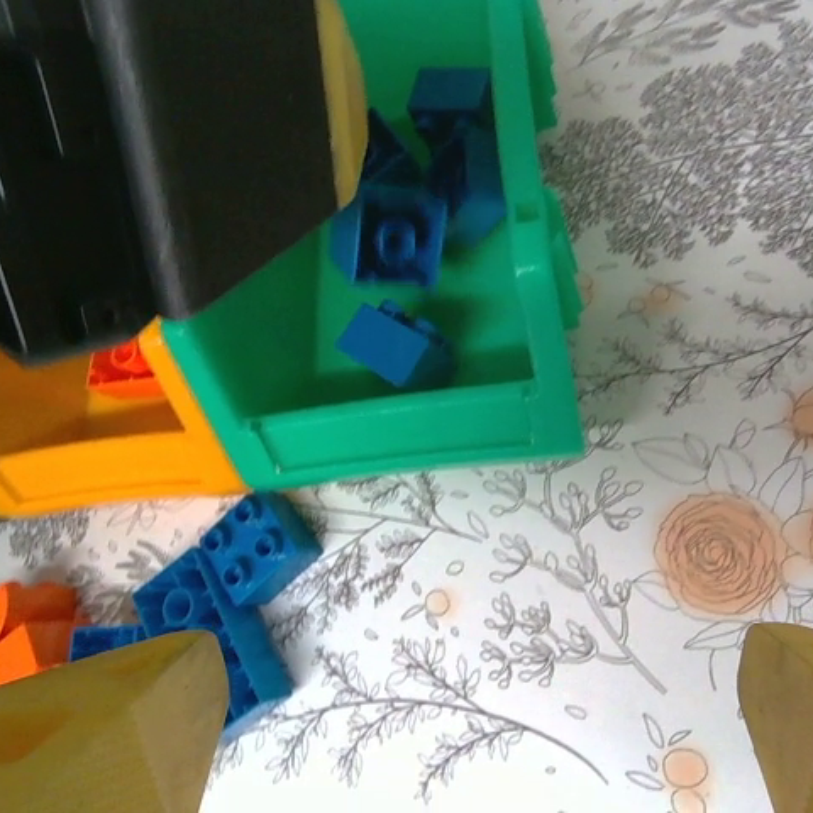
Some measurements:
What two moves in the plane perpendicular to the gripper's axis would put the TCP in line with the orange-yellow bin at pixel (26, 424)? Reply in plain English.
The in-plane displacement from the gripper axis to the orange-yellow bin at pixel (26, 424) amounts to 18.8 cm to the left and 5.1 cm down.
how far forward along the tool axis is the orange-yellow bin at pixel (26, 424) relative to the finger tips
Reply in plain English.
The orange-yellow bin at pixel (26, 424) lies ahead of the gripper tips, along the gripper axis, by 17.7 cm.
